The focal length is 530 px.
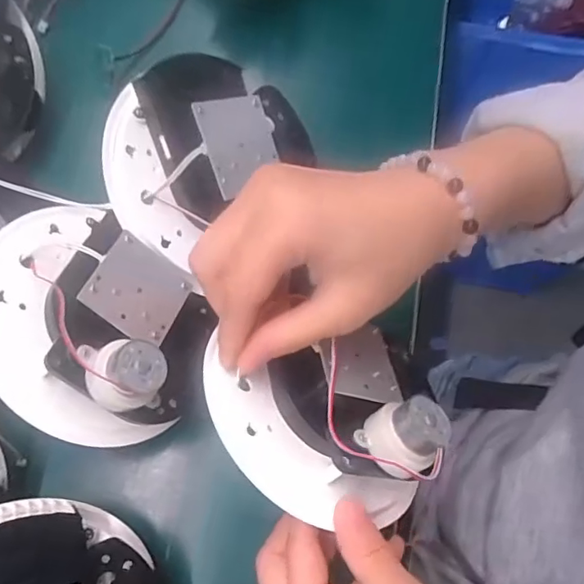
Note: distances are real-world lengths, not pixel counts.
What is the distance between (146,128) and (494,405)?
29.9 centimetres

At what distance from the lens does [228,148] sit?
27.8 cm

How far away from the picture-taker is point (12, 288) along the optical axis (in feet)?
0.797

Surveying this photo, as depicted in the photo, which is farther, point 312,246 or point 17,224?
point 17,224

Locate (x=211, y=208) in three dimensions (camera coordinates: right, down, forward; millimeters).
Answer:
(-42, -41, 279)

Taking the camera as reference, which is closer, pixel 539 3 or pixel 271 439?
pixel 271 439

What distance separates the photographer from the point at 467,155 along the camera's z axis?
0.243 metres

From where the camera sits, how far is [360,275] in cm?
20.7

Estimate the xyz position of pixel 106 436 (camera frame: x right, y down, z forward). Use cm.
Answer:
(-9.3, 7.2, 24.9)

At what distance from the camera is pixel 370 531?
0.680ft

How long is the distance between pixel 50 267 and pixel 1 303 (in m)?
0.031

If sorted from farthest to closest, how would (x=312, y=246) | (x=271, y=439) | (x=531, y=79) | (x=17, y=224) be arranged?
1. (x=531, y=79)
2. (x=17, y=224)
3. (x=271, y=439)
4. (x=312, y=246)

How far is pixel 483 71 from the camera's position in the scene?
2.114ft

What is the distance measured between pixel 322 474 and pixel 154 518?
0.364ft

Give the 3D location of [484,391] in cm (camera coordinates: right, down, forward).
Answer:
(14.3, 7.7, 39.7)

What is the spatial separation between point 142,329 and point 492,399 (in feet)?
0.879

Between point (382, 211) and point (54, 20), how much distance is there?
1.051ft

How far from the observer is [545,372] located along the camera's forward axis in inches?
15.31

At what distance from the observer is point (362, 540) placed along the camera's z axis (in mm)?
204

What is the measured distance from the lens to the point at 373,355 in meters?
0.254

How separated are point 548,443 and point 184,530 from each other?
0.204 m

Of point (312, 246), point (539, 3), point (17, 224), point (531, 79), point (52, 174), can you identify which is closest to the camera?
point (312, 246)

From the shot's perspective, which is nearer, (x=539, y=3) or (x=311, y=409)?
(x=311, y=409)
